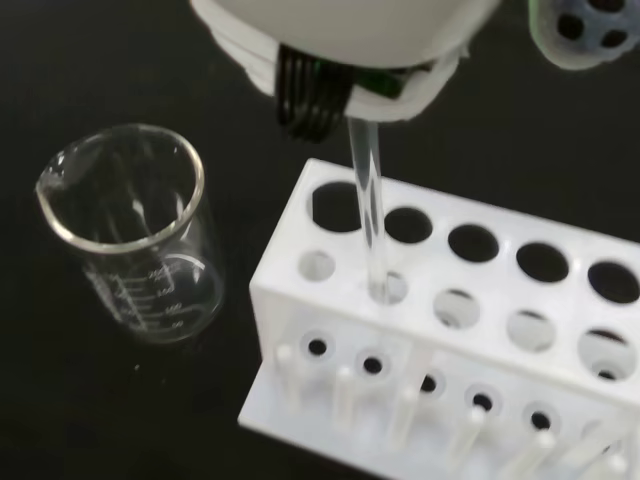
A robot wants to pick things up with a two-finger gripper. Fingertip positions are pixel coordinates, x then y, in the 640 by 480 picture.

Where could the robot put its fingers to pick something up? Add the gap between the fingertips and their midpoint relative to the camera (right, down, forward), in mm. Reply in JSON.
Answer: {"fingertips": [[43, 258], [228, 185]], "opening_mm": 90, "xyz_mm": [-86, -10, 290]}

